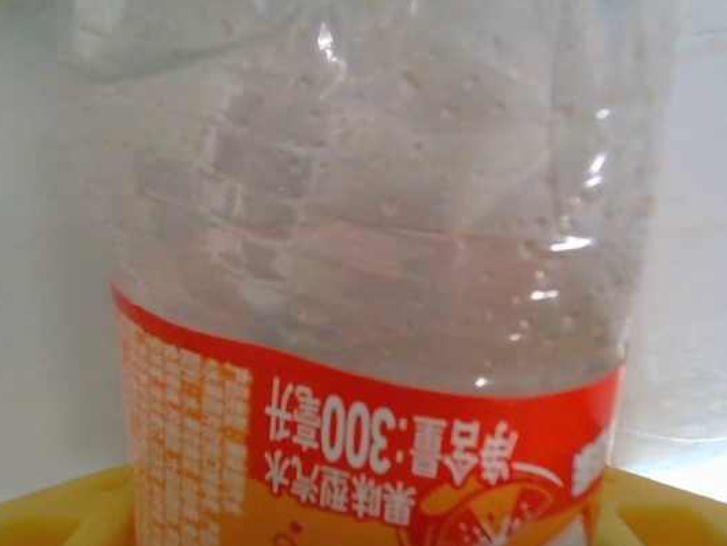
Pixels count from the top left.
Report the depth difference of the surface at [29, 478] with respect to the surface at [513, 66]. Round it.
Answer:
About 2 cm
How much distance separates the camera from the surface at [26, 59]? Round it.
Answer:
About 10 cm
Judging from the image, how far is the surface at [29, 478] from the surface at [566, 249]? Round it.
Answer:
About 11 cm
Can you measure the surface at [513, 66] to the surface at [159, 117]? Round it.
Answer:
About 6 cm
